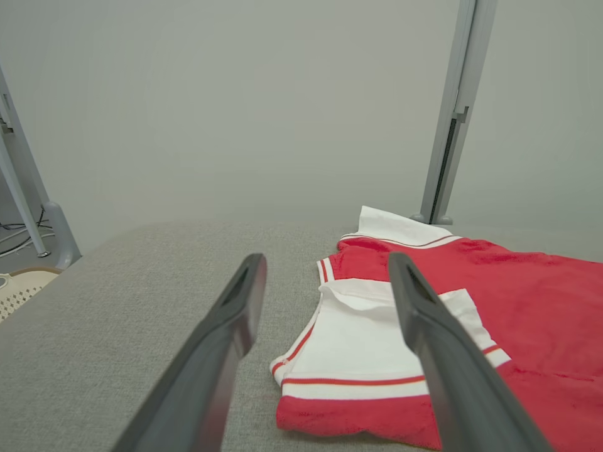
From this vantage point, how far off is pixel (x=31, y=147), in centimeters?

79

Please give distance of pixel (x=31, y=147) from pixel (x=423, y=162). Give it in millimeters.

945

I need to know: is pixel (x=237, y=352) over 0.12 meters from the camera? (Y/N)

N.

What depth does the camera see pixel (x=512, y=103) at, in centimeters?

63

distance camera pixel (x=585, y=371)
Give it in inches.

8

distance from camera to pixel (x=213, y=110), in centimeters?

72

